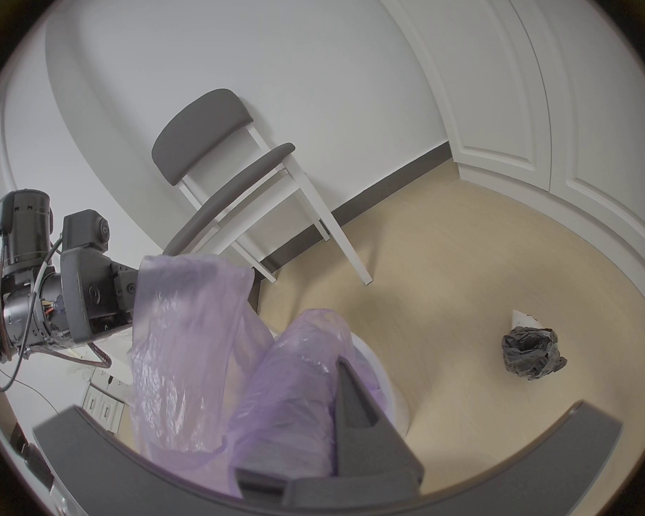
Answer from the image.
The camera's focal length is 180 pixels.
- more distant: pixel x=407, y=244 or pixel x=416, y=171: Pixel x=416, y=171
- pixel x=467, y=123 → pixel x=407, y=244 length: 463 mm
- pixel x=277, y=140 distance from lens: 639 mm
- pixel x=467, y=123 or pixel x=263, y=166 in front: Pixel x=263, y=166
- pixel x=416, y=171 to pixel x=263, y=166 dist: 805 mm
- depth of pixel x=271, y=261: 908 mm
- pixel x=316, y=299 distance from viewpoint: 632 mm
